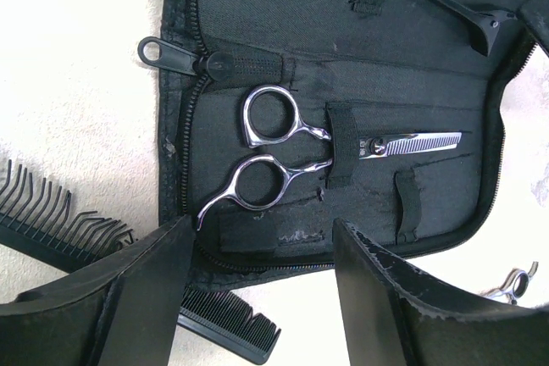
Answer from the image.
[INFO] finger-to-black comb near (0, 229) gap (cm): 9
